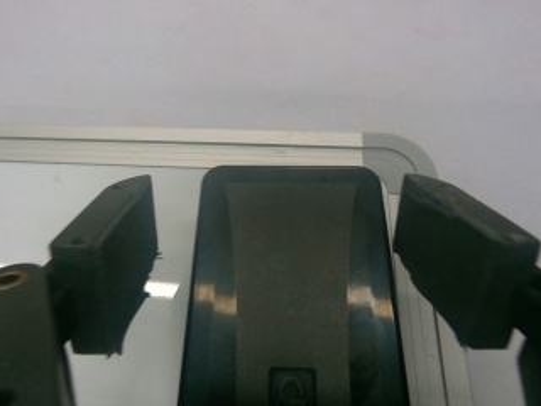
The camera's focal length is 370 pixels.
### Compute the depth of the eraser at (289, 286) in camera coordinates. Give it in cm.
Roughly 9.1 cm.

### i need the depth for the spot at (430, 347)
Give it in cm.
It's about 11.0 cm away.

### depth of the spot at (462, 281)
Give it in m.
Close to 0.077 m.

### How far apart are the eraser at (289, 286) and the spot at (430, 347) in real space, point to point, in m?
Best guess: 0.051 m.

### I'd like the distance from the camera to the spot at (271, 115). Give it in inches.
I'd say 6.4 in.

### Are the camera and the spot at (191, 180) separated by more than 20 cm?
No

